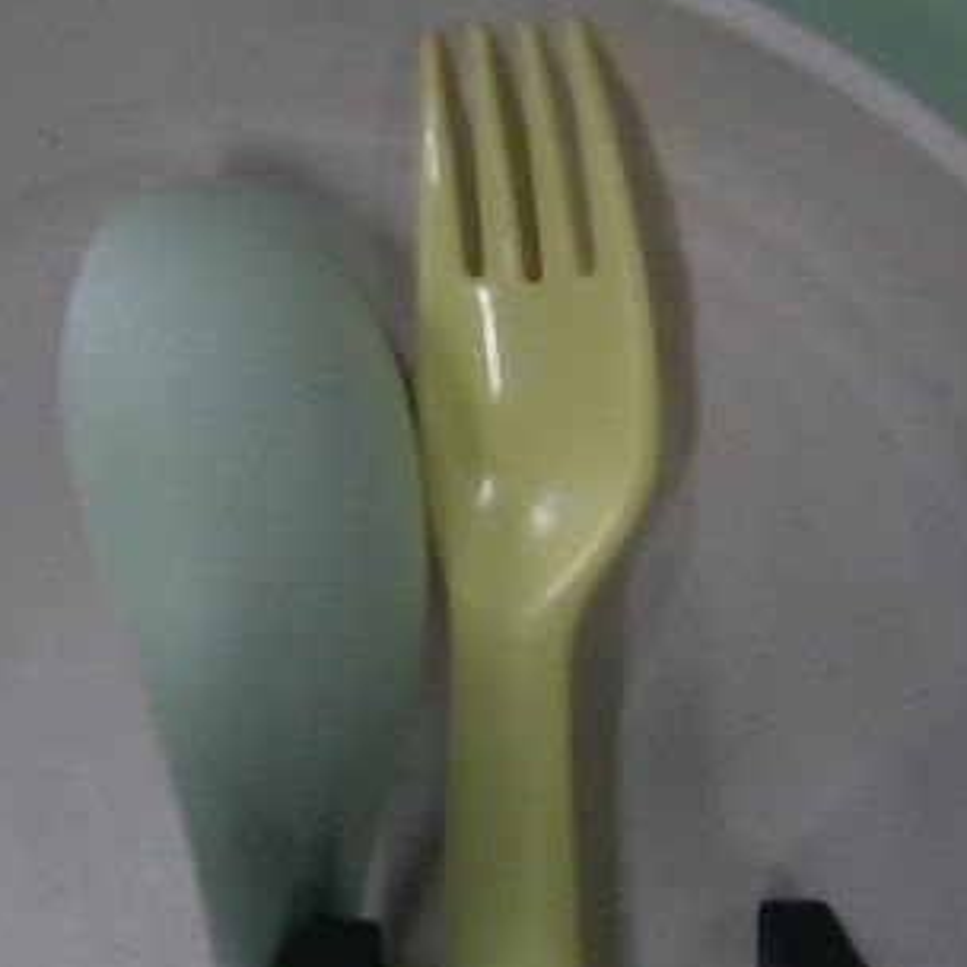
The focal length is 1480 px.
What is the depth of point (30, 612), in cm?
16.1
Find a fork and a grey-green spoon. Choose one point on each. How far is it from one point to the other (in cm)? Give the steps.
Fork: pixel (526, 427), depth ~ 14.7 cm
Grey-green spoon: pixel (236, 488), depth ~ 14.3 cm
Difference across the image ~ 2.9 cm
Depth difference = 14.7 - 14.3 = 0.4 cm
Total distance = sqrt(difference across the image**2 + depth difference**2) = sqrt(2.9**2 + 0.4**2) = 2.9 cm
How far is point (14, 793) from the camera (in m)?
0.163
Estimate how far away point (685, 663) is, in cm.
15.3
